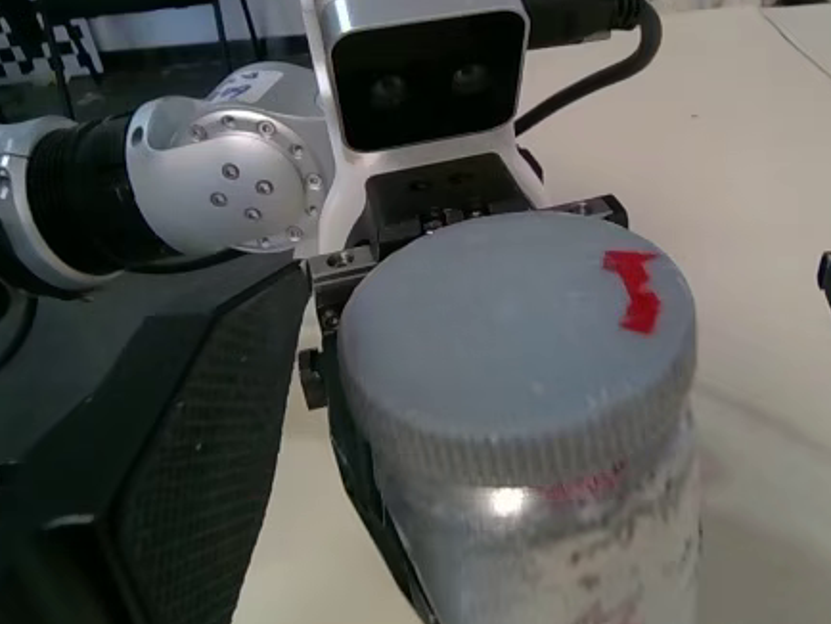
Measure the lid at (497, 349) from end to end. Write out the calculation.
Real size: about 4.4 cm
Edge pixels: (339, 349), (694, 349)
Apparent size = 694 - 339 = 355 px
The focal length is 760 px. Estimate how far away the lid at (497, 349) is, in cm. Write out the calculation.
Distance from the camera = focal length * real size / apparent size = 760 * 4.4 / 355 = 9.4 cm
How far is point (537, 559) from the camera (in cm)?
9.0
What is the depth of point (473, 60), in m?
0.16
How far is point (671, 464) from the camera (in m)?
0.09
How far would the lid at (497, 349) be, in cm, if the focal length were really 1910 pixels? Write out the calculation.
Distance from the camera = focal length * real size / apparent size = 1910 * 4.4 / 355 = 23.7 cm
